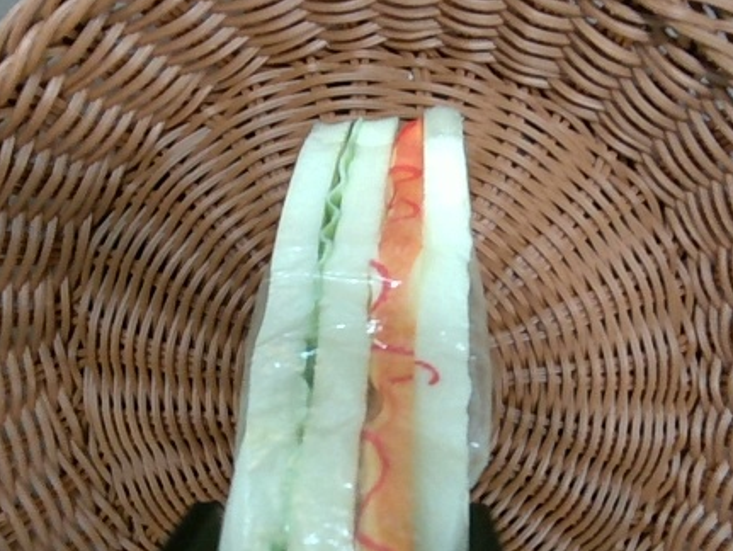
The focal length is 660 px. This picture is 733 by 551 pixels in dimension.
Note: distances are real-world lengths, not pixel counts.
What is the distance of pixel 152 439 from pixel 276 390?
0.377 ft

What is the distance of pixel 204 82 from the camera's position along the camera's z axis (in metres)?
0.21

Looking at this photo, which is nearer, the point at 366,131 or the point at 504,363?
the point at 366,131

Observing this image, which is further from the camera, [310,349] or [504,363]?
[504,363]

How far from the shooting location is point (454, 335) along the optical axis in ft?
0.48

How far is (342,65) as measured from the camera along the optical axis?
8.53 inches

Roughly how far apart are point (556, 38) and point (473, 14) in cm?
2.5

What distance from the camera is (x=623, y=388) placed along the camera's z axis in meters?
0.22

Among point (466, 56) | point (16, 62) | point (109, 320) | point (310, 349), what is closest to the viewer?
point (310, 349)

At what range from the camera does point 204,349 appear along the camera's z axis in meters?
0.23

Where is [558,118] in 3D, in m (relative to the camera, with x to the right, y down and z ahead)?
(0.062, -0.051, 0.215)

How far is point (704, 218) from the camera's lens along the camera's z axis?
0.661 ft

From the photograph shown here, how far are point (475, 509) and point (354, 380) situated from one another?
0.04 m

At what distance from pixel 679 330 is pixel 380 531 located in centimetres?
14.5

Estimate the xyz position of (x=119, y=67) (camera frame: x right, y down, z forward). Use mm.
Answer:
(-71, -60, 196)

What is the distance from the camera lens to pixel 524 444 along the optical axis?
22.6 centimetres

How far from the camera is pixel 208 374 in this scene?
0.758 feet

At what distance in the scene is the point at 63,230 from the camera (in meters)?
0.22

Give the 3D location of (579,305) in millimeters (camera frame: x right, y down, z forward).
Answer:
(71, 10, 217)

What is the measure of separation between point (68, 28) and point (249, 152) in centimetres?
6.2

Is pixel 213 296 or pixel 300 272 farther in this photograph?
pixel 213 296

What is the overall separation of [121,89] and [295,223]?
76 mm

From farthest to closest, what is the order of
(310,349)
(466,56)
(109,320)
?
(109,320) → (466,56) → (310,349)
